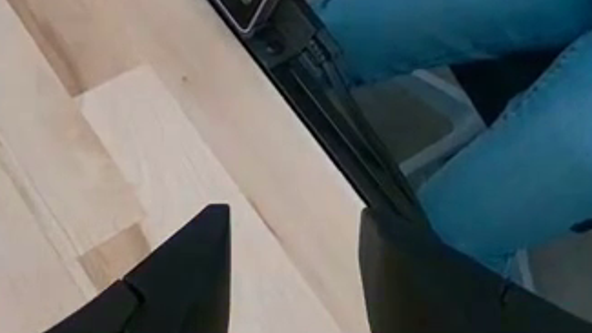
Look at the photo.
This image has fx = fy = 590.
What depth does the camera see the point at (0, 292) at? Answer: Looks like 24.4 centimetres.
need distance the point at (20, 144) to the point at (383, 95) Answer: It's about 116.6 centimetres.
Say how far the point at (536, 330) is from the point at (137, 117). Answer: It comes to 25.4 centimetres.
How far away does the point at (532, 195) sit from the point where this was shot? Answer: 72.9 centimetres, roughly.
